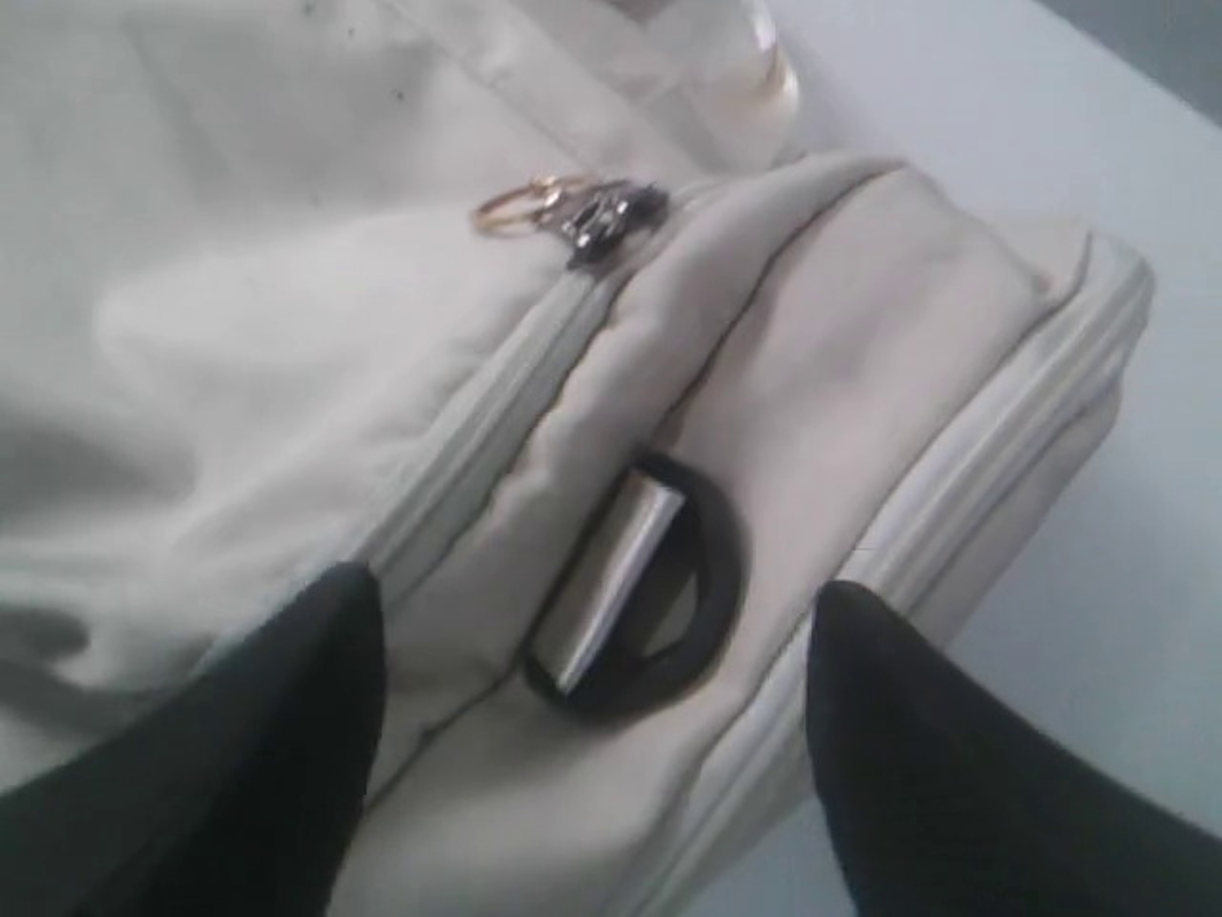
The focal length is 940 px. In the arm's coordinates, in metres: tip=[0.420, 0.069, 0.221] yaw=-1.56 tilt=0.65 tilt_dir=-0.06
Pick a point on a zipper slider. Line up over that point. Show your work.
Zipper slider: at (587, 211)
Where the gripper would land: (588, 671)
Error right in the image ≈ -0.002 m
Error up in the image ≈ 0.080 m
Image right, in the arm's axes = (cos(yaw), sin(yaw)) = (cos(-1.56), sin(-1.56)) = (0.011, -1.000)
Image up, in the arm's axes = (-sin(yaw), cos(yaw)) = (1.000, 0.011)
Move = error right × image right + error up × image up = -0.002 × (0.011, -1.000) + 0.080 × (1.000, 0.011) = (0.080, 0.003) m
New position = tip + move = (0.420, 0.069) + (0.080, 0.003) = (0.500, 0.072) m
Length of the move = √(0.080² + 0.003²) = 0.080 m
Lined up before moving (within 0.02 m)? 0.080 ≥ 0.02, so no
